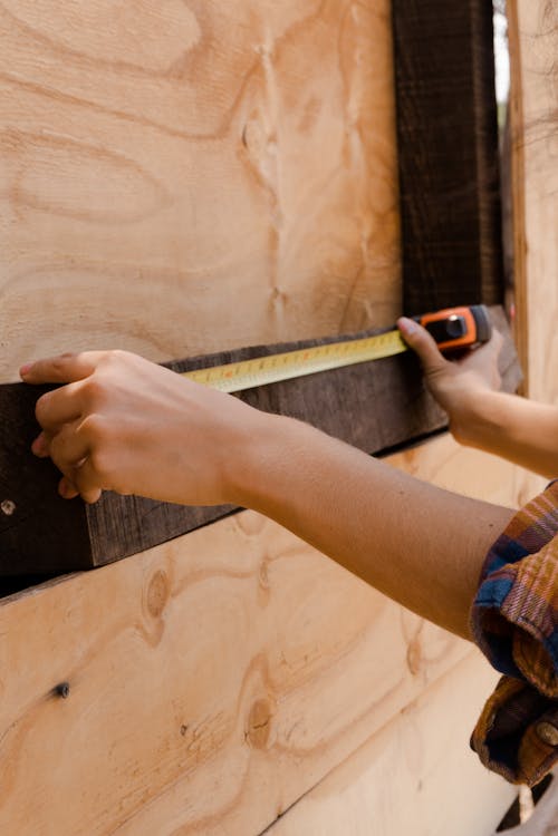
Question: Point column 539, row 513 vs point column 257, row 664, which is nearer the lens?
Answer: point column 539, row 513

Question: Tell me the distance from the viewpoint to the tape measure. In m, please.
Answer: approximately 1.57 meters

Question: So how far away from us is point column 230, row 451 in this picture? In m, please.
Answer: approximately 1.15 meters

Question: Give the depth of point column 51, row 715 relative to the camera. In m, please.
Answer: approximately 1.21 meters

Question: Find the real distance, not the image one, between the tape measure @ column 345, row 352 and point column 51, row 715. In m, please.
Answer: approximately 0.55 meters

